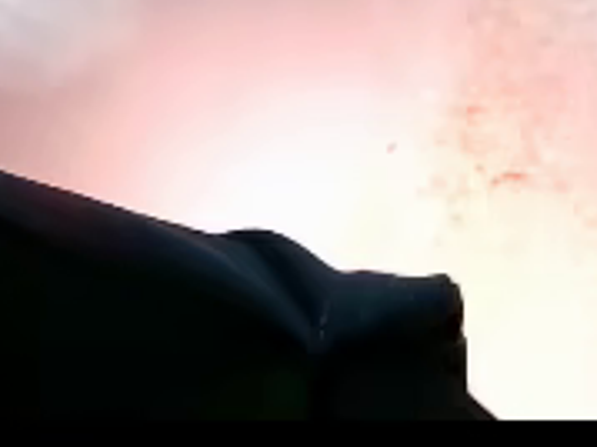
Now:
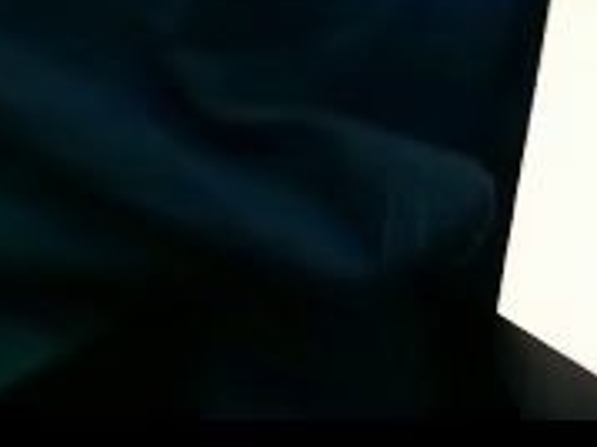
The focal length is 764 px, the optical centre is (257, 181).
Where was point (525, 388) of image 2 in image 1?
on the gripper
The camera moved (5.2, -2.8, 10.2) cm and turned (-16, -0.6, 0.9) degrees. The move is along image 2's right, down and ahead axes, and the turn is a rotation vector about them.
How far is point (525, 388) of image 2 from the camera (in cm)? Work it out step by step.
In image 1: it moves with the camera, so can't triangulate
Estimated depth ≈ 11.3 cm
